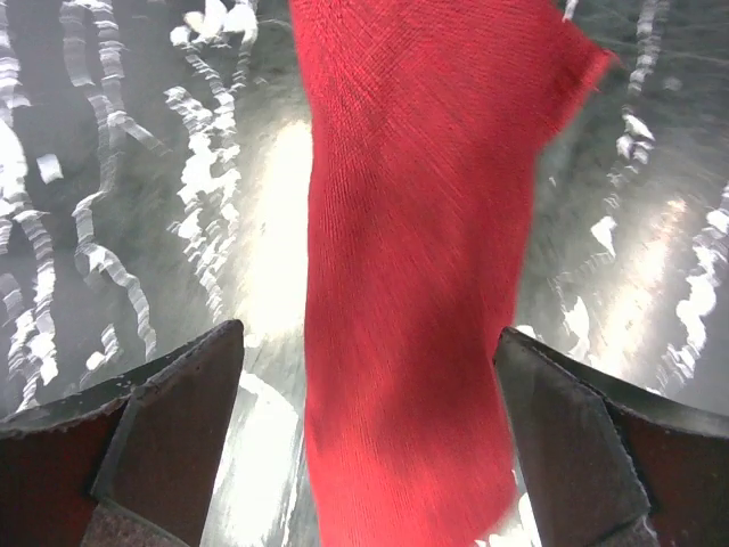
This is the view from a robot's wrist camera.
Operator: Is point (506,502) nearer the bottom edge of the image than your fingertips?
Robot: Yes.
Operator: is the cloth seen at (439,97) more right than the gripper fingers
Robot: yes
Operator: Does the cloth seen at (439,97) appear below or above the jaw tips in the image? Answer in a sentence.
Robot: In the image, the cloth seen at (439,97) is above the jaw tips.
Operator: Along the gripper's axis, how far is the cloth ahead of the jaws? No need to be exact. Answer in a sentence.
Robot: Along where the gripper points, the separation between its tips and the cloth is 6 cm.
